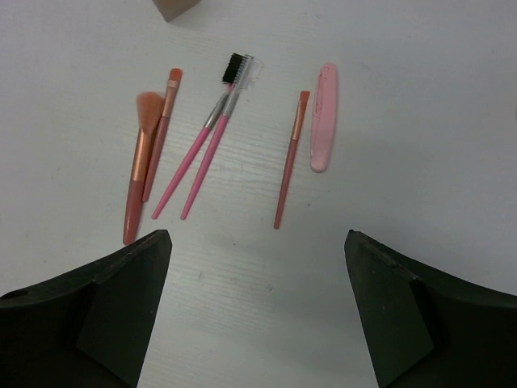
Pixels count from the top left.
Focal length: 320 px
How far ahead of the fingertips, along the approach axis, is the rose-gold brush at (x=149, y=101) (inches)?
~4.8in.
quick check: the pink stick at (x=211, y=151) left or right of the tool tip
Left.
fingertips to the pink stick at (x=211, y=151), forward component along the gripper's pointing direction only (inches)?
~3.8in.
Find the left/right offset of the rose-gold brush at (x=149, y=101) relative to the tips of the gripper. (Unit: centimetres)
Left: 7.9cm.
